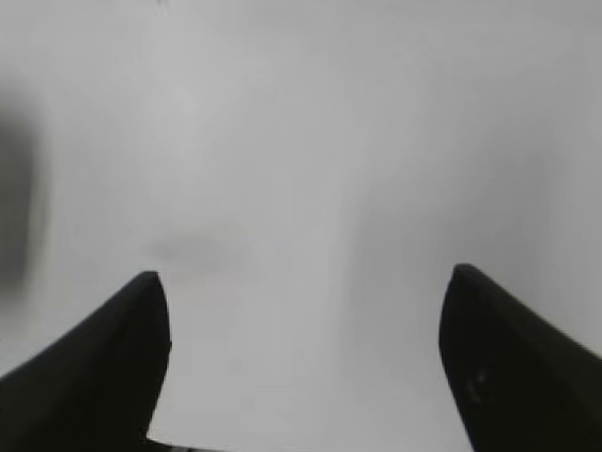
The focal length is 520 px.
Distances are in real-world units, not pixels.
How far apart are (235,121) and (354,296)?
13.6 cm

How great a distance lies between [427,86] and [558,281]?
0.150 meters

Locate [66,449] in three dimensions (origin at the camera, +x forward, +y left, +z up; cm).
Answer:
(7.2, 3.1, -2.9)

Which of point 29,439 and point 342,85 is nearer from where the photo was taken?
point 29,439

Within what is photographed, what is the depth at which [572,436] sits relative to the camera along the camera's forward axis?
0.071 meters

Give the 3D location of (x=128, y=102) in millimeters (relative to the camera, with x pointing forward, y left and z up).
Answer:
(328, 107, 77)

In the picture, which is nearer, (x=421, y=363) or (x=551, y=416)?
(x=551, y=416)

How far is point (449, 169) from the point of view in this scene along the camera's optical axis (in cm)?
32.6

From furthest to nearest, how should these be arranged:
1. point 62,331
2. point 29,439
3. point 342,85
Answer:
point 62,331
point 342,85
point 29,439

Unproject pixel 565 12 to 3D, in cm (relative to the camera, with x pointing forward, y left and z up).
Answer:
(30.7, -15.7, 12.7)

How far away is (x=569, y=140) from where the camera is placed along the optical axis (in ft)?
1.049

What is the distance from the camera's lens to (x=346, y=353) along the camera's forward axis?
352mm

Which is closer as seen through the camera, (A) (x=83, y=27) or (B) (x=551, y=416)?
(B) (x=551, y=416)

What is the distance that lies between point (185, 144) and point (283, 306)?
12.3 cm

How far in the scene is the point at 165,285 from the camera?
0.348 meters

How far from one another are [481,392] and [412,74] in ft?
0.822

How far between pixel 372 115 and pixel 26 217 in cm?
23.1

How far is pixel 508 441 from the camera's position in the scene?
0.092m

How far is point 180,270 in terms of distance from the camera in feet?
1.135

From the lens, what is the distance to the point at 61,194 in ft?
1.116

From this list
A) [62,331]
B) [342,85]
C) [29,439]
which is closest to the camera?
[29,439]

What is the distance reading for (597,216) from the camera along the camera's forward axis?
0.327 m
